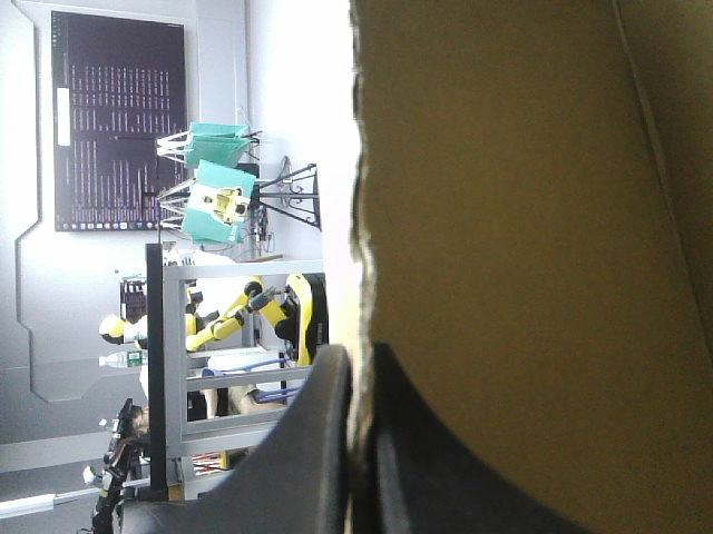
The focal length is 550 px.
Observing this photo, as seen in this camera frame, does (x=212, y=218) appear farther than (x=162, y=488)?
Yes

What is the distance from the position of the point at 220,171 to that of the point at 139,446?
1607 mm

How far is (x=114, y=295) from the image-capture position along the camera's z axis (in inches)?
192.16

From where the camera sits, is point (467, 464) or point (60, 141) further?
point (60, 141)

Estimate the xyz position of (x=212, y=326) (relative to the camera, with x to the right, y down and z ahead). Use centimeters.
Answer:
(-91.7, 57.3, 362.7)

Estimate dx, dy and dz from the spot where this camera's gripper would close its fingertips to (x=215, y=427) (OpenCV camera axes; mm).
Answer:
(-562, 745, 2160)

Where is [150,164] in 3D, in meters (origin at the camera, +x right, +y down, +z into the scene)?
(-1.818, -0.687, 5.014)

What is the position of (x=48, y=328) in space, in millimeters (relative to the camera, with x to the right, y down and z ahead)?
(-2589, 763, 4753)

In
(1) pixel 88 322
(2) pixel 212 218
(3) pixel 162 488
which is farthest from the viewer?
(1) pixel 88 322

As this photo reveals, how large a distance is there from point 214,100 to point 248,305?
239.6 cm

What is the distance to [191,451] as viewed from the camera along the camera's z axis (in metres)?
2.103

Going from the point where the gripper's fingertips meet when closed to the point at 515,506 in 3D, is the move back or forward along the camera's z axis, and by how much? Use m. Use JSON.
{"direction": "back", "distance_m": 0.058}

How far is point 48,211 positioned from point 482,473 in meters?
5.482

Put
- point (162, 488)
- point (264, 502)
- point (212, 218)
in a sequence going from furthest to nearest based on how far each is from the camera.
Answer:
1. point (212, 218)
2. point (162, 488)
3. point (264, 502)

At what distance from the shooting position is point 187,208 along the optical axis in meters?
3.221

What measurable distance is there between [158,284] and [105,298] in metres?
3.366

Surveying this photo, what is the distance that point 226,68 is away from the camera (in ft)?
16.819

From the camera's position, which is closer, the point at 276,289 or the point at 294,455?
the point at 294,455

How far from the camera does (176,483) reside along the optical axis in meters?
2.051

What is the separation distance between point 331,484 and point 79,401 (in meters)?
5.408

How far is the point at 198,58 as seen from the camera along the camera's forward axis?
5104 millimetres

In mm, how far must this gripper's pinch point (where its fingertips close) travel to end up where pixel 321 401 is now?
31

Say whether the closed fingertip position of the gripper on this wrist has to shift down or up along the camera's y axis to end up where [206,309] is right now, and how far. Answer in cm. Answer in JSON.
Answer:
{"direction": "down", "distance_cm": 44.0}

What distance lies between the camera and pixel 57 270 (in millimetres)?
4818

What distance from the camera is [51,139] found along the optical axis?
16.092 feet

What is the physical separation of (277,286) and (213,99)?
90.56 inches

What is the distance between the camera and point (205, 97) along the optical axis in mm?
5078
